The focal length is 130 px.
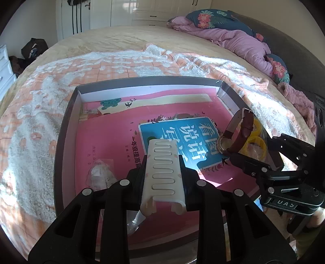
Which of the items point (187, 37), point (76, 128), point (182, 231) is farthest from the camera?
point (187, 37)

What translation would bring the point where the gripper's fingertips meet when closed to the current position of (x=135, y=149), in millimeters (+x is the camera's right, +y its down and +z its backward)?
(-33, -10, -19)

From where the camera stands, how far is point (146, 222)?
0.101 m

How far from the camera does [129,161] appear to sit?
0.139 m

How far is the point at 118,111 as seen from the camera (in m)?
0.186

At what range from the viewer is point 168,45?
488 millimetres

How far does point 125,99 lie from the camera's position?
0.207m

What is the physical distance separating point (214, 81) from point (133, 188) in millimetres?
259

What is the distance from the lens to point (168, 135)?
169 mm

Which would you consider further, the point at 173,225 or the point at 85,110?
the point at 85,110

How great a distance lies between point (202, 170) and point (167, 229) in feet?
0.273

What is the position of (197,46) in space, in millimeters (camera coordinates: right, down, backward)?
(210, -490, -604)

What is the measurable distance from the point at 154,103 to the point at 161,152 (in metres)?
0.125

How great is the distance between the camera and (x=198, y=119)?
20.1 centimetres

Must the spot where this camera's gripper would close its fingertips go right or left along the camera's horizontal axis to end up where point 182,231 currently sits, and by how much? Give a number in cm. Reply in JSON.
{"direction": "right", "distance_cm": 2.2}

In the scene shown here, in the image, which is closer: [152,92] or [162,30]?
[152,92]

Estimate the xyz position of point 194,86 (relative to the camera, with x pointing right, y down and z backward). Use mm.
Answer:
(66, -89, -240)

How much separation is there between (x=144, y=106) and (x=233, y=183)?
18.0 centimetres

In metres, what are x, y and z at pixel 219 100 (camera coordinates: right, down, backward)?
(0.128, -0.065, -0.255)

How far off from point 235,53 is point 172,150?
45.87 inches

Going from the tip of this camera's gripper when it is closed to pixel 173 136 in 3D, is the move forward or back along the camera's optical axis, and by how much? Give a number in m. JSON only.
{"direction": "forward", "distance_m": 0.038}

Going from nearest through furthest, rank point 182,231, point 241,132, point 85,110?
point 182,231 → point 241,132 → point 85,110

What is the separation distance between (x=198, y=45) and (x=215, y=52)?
0.121 metres

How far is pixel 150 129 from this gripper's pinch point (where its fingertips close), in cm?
5.5

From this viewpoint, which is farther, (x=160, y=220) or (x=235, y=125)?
(x=235, y=125)

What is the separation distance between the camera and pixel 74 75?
0.244 meters

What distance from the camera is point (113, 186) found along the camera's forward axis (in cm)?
7.1
